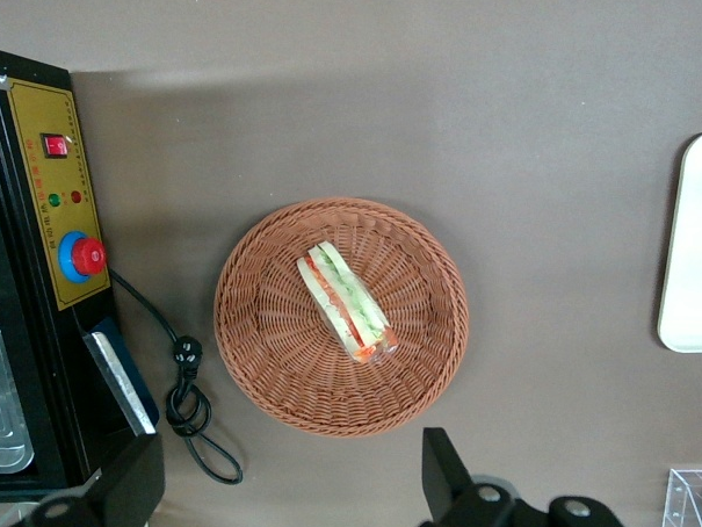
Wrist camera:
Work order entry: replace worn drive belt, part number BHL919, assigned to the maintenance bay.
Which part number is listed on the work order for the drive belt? BHL919
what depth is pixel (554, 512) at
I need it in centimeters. The camera is 10.9cm from pixel (554, 512).
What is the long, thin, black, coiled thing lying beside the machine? A power cable with a plug
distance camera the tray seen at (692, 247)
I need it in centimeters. 52.4cm or so.
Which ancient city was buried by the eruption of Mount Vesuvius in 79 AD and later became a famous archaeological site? Pompeii was buried by the eruption of Mount Vesuvius in 79 AD.
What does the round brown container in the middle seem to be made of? Woven wicker
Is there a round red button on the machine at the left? Yes, the machine has a round red button on its front.
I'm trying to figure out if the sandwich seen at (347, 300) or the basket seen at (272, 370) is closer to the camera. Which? The sandwich is closest.
